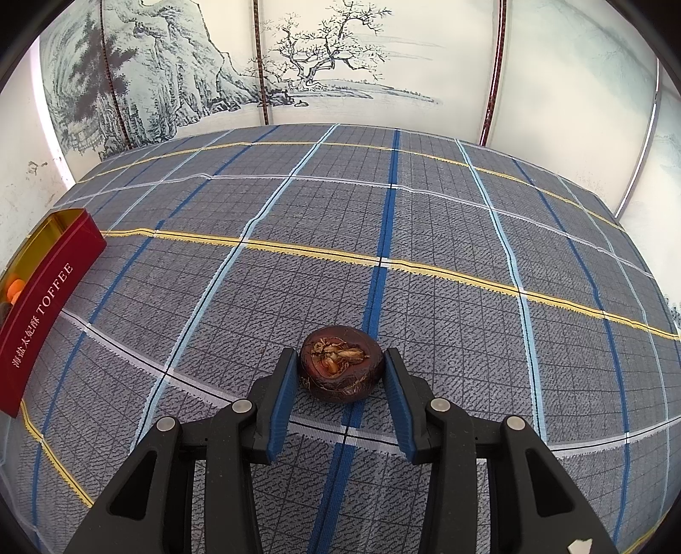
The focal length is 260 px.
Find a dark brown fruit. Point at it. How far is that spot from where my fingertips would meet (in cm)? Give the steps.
Where the fingertips would meet: pixel (341, 360), depth ≈ 12.9 cm
Dark brown fruit: pixel (341, 360), depth ≈ 10.6 cm
Ahead = object depth - fingertip depth = 10.6 - 12.9 = -2.3 cm
Right of the fingertips ≈ 0.0 cm
Down from the fingertips ≈ -0.7 cm
Straight-line distance = √(ahead² + right² + down²) = √((-2.3)² + 0.0² + (-0.7)²) = 2.4 cm
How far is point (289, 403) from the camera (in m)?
0.089
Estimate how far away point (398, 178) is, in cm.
24.8
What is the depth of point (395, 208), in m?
0.212
